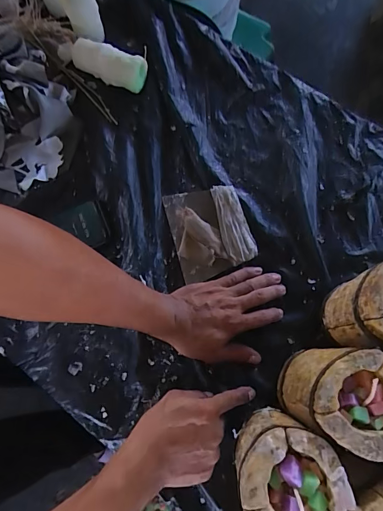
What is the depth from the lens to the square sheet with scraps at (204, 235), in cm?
51.3
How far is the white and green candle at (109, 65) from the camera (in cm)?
55.9
